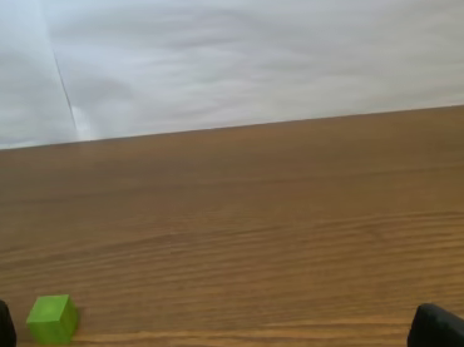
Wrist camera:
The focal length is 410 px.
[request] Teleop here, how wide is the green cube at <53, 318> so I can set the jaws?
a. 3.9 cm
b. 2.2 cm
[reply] a. 3.9 cm
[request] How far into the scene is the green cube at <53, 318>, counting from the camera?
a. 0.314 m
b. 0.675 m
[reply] a. 0.314 m
